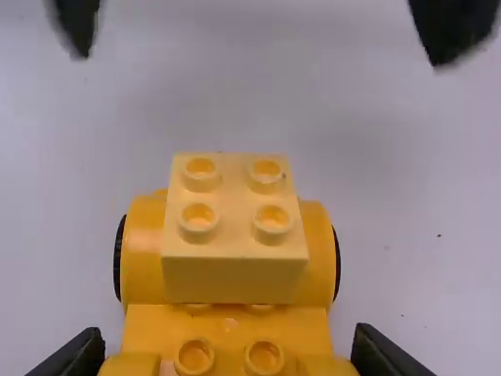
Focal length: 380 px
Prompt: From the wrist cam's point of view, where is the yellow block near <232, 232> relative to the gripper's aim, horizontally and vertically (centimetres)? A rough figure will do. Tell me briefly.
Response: Just 0 centimeters to the right and 3 centimeters up.

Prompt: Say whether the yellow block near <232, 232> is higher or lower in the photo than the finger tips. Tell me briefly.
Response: In the photo, the yellow block near <232, 232> appears higher than the finger tips.

